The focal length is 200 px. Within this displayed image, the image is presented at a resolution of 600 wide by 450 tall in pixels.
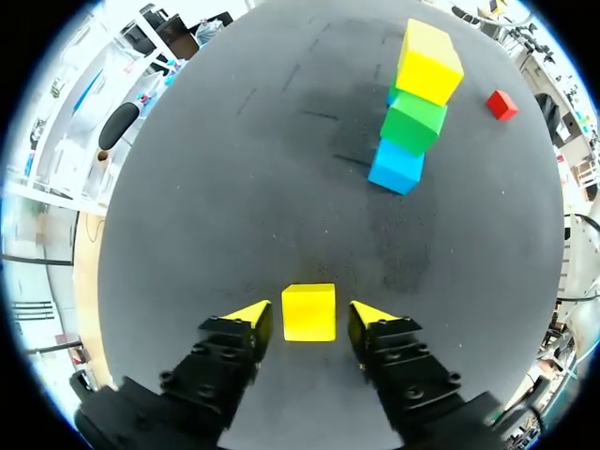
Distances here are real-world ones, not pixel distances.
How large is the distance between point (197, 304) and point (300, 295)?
0.331 feet

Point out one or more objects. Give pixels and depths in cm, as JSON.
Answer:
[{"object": "yellow cube", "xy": [309, 312], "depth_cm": 10.4}]

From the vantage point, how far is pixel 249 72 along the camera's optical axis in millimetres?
167

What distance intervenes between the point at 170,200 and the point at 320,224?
14.6 cm

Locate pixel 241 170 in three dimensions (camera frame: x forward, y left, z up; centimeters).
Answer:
(15.0, 5.6, 4.9)

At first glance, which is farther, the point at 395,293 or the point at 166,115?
the point at 166,115

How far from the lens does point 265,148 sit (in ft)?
0.494

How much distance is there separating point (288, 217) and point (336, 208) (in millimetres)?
35

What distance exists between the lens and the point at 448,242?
127 millimetres

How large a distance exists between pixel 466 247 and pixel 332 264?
0.375ft

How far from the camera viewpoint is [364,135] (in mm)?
144

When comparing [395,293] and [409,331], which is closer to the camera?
[409,331]

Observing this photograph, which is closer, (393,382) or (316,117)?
(393,382)

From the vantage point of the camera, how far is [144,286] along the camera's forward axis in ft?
0.486

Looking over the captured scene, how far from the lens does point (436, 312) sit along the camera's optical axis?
121 millimetres

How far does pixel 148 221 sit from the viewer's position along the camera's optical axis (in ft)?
0.512

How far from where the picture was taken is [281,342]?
0.430ft

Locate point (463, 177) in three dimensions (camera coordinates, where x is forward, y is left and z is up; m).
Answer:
(0.131, -0.136, 0.046)
